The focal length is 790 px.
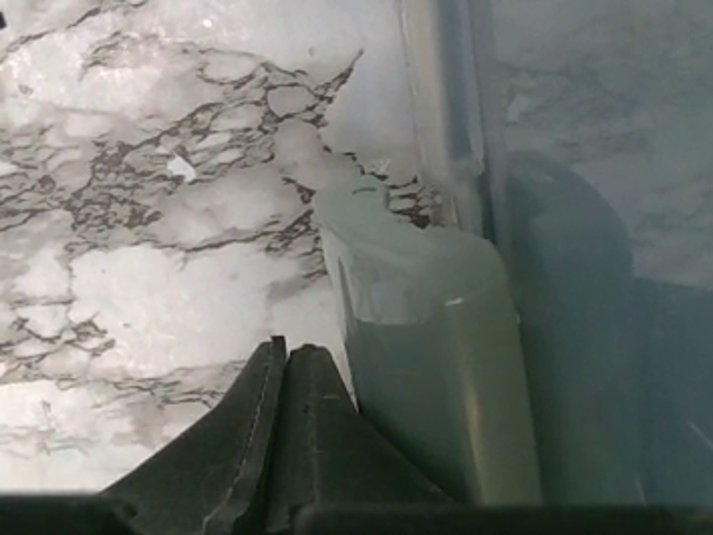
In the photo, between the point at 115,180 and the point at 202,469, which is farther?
the point at 115,180

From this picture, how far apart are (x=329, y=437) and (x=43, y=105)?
15.6 cm

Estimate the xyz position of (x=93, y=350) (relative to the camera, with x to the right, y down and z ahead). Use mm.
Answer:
(-78, 25, 232)

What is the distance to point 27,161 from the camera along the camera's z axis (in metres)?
0.213

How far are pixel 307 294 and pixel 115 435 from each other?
0.246ft

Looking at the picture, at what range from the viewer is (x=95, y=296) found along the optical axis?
0.744 ft

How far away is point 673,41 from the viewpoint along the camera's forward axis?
0.214 meters

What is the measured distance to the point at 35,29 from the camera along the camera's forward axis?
0.201 meters

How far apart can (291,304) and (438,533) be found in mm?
201

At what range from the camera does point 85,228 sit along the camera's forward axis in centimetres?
22.0

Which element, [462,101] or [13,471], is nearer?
[462,101]

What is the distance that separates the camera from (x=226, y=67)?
209mm

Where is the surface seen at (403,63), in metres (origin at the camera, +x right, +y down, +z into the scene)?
(0.013, -0.055, 0.212)

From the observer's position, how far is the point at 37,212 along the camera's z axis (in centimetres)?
21.7

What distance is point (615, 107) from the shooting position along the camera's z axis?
22.1 centimetres

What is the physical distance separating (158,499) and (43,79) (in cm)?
16.5

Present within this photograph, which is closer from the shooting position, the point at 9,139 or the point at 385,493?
the point at 385,493
